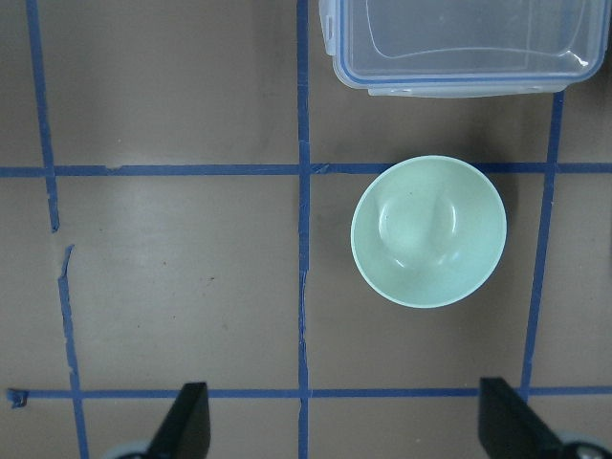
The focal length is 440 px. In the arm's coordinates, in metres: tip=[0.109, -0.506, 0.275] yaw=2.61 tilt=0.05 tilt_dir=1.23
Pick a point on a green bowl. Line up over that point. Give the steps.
Green bowl: at (427, 229)
Where the gripper would land: (319, 245)
Gap right in the image ≈ 0.105 m
Gap up in the image ≈ 0.015 m
Image right, in the arm's axes = (cos(yaw), sin(yaw)) = (cos(2.61), sin(2.61)) = (-0.862, 0.507)
Image up, in the arm's axes = (-sin(yaw), cos(yaw)) = (-0.507, -0.862)
Move = gap right × image right + gap up × image up = 0.105 × (-0.862, 0.507) + 0.015 × (-0.507, -0.862) = (-0.098, 0.040) m
New position = tip + move = (0.109, -0.506) + (-0.098, 0.040) = (0.011, -0.466) m
Length of the move = √((-0.098)² + 0.040²) = 0.106 m
Lined up before moving (within 0.02 m)? 0.106 ≥ 0.02, so no
